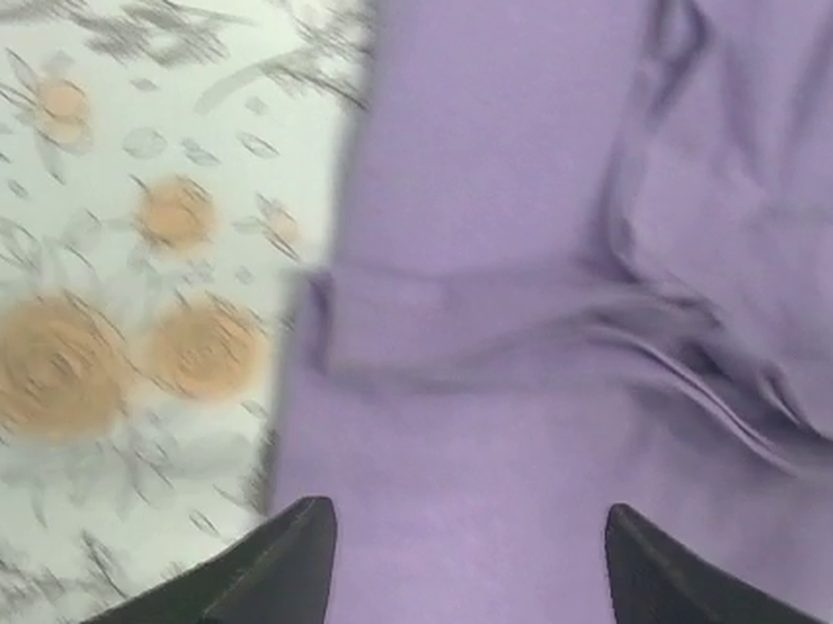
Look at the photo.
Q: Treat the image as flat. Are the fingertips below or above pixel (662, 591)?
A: above
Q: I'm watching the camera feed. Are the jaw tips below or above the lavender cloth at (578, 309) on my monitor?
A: below
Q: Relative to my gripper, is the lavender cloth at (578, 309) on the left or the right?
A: right
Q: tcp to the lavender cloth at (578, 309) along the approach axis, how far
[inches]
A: 4.2
